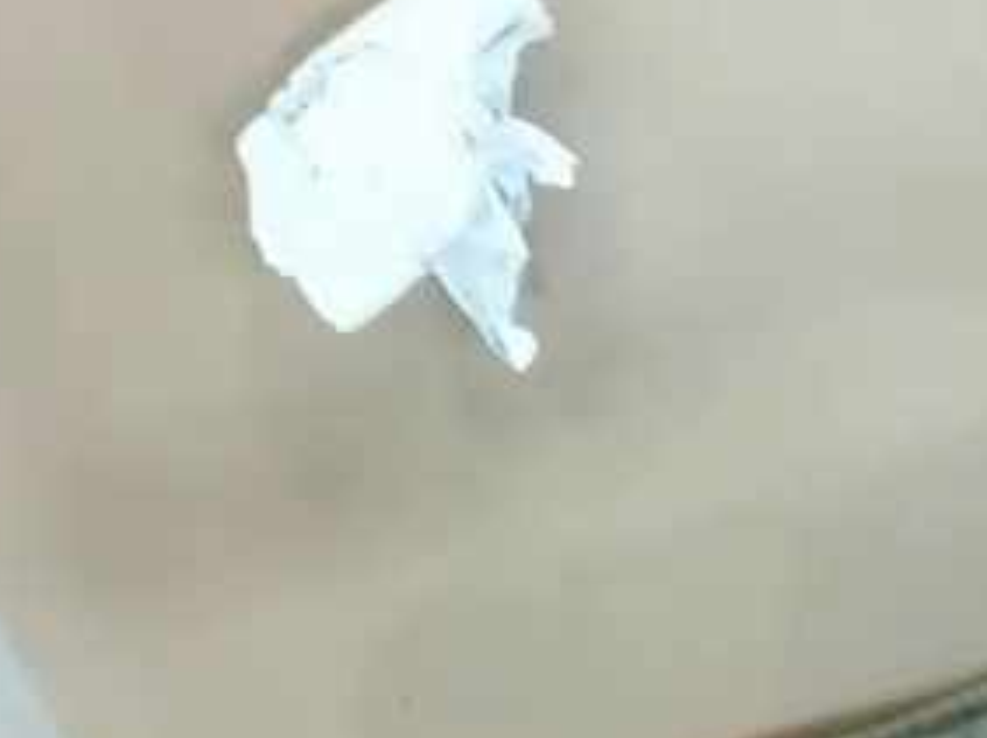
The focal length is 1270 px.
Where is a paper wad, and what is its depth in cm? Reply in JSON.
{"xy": [404, 187], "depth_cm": 19.1}
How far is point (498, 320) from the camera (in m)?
0.22
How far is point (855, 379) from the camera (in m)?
0.26
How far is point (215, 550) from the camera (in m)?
0.26
